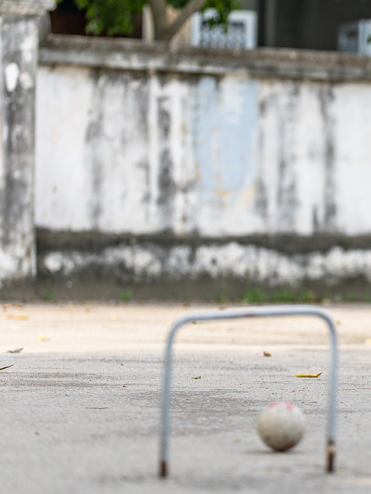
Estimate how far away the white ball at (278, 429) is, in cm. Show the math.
Endpoints: (281, 401), (281, 451)
Actual size ≈ 12.0 cm
Size in the image = 451 − 401 = 50 px
Focal length ≈ 2060 px
Depth = focal length × actual size ÷ size in the image = 2060 × 12.0 ÷ 50 = 494.4 cm
